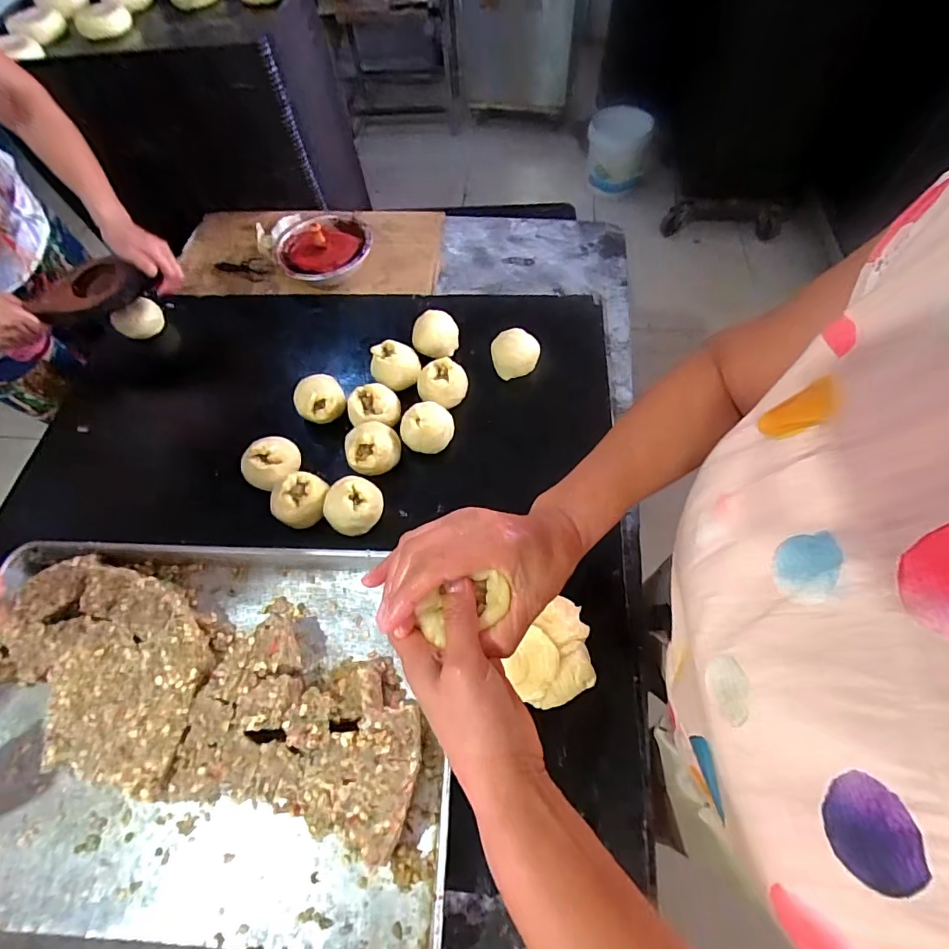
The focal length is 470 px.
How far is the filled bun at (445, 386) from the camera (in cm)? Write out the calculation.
Edge pixels: (416, 383), (469, 383)
Actual size ≈ 8.0 cm
Size in pixels = 469 - 416 = 53 px
Distance from the camera = focal length × actual size / size in pixels = 470 × 8.0 / 53 = 70.9 cm
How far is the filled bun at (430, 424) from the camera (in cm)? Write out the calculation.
Edge pixels: (400, 428), (455, 428)
Actual size ≈ 8.1 cm
Size in pixels = 455 - 400 = 55 px
Distance from the camera = focal length × actual size / size in pixels = 470 × 8.1 / 55 = 69.2 cm
